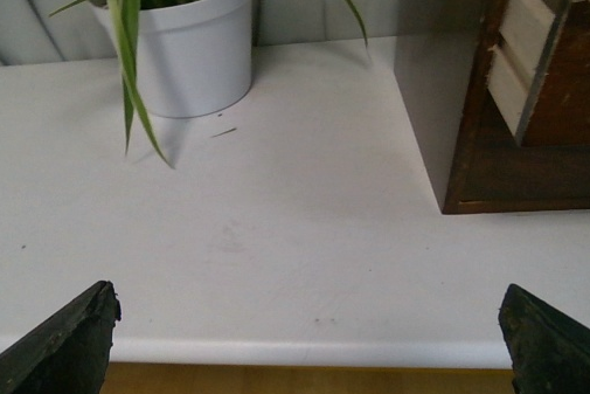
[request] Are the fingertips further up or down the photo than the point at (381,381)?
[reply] Up.
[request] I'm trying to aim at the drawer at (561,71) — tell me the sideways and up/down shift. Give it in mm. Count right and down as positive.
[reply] +133, -15
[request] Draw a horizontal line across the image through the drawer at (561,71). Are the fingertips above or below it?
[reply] Below.
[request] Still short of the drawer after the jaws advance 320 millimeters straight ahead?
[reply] No.
